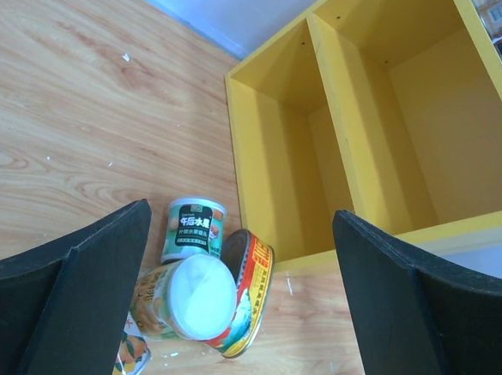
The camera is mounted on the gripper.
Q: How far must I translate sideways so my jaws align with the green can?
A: 52mm to the left to line up with the green can.
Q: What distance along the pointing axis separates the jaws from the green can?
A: Around 114mm to go.
